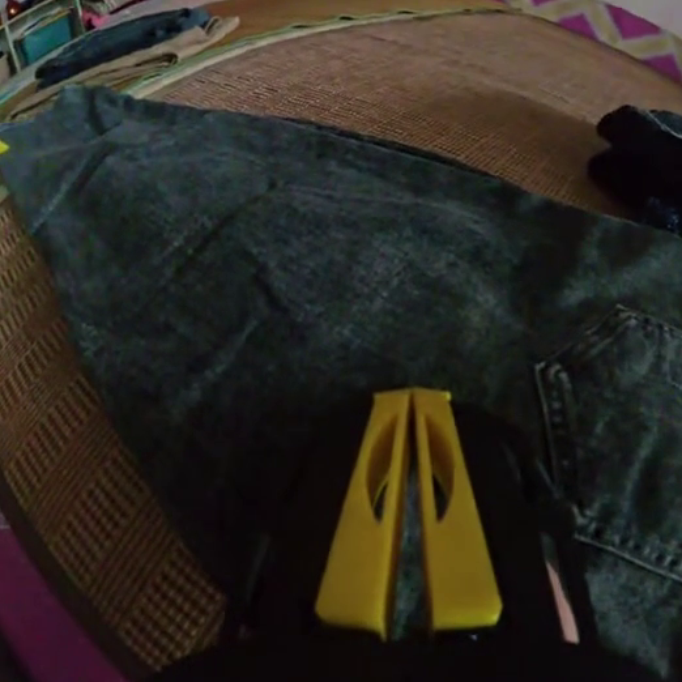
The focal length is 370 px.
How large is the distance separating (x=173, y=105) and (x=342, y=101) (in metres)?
0.24

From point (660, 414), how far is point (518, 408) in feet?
0.28

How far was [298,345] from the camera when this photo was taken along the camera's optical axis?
8.59 inches

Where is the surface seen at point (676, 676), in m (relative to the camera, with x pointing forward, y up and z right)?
(0.085, -0.178, 0.172)

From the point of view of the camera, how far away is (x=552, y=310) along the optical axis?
0.718ft

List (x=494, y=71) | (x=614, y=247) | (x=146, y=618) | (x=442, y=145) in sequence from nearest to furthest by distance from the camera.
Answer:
(x=146, y=618) < (x=614, y=247) < (x=442, y=145) < (x=494, y=71)

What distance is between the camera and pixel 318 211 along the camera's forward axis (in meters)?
0.29

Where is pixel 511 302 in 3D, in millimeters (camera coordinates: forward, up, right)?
(228, 28, 112)

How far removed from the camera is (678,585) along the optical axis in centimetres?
11.3

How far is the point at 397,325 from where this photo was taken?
223mm

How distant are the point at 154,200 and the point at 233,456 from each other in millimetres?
262

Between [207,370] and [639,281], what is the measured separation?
11.82 inches

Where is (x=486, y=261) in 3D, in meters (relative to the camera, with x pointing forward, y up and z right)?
(0.252, 0.060, 0.103)

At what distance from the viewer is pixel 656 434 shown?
14.5 cm

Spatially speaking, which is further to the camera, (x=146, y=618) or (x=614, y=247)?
(x=614, y=247)

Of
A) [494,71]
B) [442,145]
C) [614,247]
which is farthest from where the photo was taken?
[494,71]

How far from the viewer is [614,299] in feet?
0.70

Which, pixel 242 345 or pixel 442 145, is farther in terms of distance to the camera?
pixel 442 145

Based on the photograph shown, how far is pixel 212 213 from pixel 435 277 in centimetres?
18.9

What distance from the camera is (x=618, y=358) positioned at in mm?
180

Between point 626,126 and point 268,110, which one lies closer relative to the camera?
point 626,126

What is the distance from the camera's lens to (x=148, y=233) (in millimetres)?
290

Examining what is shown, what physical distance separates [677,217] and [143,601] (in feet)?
1.68
